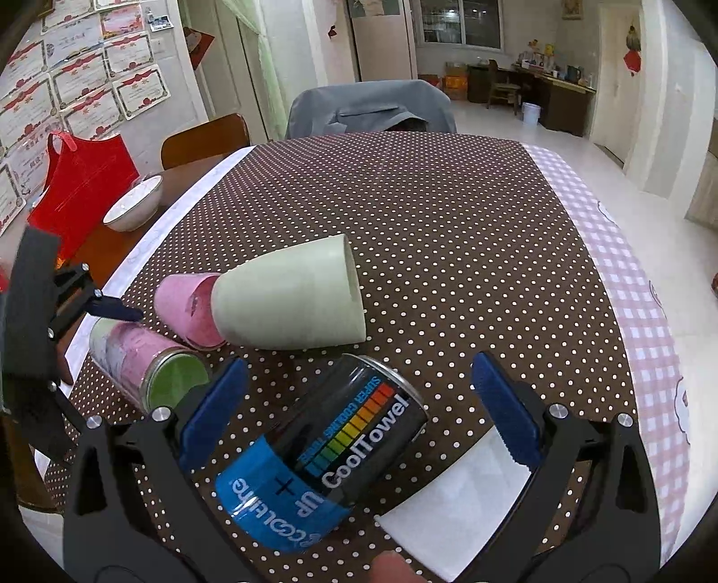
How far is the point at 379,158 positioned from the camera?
0.421m

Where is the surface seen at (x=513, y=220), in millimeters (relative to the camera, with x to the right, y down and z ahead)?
(175, -67, 277)

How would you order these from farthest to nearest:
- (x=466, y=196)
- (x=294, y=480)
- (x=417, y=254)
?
(x=466, y=196), (x=417, y=254), (x=294, y=480)

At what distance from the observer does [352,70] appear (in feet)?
8.442

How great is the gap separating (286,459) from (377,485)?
7.1 cm

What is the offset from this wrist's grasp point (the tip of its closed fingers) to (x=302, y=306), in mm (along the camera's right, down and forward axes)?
(-35, -20, 33)

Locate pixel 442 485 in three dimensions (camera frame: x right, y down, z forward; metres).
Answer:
(0.049, 0.124, 0.127)

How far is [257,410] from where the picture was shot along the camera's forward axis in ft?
0.573

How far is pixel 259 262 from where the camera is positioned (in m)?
0.180

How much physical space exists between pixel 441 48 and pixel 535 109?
1922 mm

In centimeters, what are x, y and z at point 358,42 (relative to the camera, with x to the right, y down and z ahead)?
(-1.7, -298.0, 254.2)

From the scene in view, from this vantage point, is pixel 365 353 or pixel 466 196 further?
pixel 466 196

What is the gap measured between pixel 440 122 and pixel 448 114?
3.4 cm

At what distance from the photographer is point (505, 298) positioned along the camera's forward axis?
21.1 cm

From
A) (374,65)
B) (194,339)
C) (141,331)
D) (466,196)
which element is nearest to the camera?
(141,331)

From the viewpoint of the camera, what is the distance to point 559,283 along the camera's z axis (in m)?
0.211

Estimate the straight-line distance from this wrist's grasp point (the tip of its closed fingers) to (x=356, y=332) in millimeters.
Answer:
39

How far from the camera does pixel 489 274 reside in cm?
23.1

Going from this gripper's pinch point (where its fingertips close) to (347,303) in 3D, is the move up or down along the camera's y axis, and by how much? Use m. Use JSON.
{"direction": "up", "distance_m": 0.023}

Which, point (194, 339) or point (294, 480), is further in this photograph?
point (194, 339)

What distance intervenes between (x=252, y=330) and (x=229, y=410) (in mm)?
90

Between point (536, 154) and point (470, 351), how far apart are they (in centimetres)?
43.2

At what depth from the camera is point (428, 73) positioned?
3487mm

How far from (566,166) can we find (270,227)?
0.506 metres

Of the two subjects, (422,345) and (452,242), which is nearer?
(422,345)

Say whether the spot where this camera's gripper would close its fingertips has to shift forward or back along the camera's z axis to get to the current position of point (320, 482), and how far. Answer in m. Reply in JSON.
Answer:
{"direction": "back", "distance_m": 0.035}

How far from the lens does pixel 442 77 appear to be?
11.308 feet
